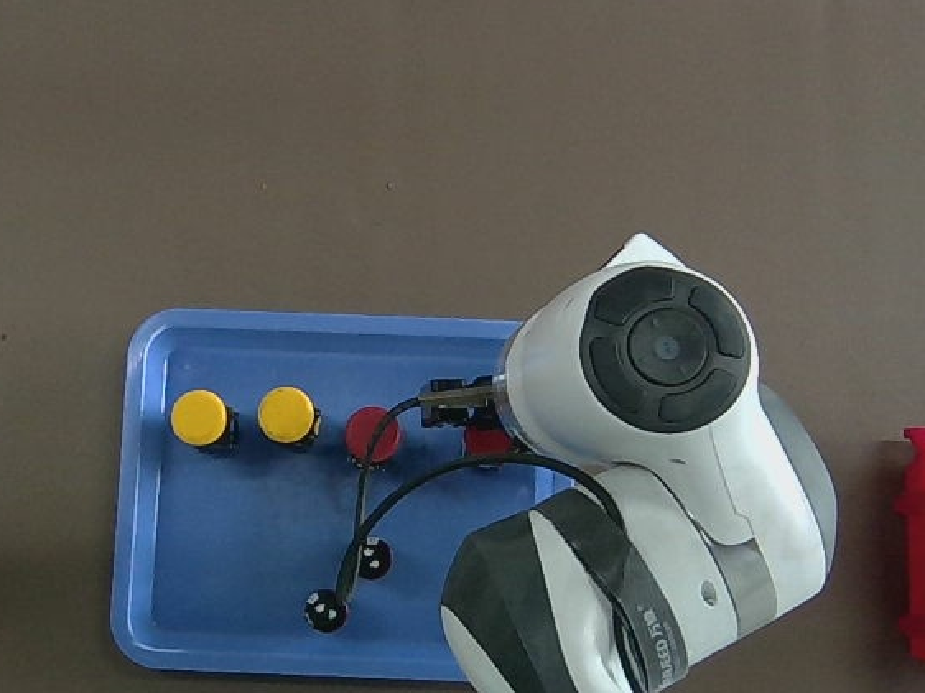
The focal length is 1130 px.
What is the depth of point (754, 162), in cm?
88.1
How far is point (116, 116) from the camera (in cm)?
88.6
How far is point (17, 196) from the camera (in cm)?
88.2
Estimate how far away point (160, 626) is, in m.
0.836
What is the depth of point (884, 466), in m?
0.850
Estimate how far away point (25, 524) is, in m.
0.850
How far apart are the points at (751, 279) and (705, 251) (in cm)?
4.2
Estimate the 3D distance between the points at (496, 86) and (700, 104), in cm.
16.1
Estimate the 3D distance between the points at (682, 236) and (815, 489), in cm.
42.6
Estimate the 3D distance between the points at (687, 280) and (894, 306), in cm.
49.6
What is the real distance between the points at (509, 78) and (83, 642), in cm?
54.5
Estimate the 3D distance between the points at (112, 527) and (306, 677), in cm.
18.3
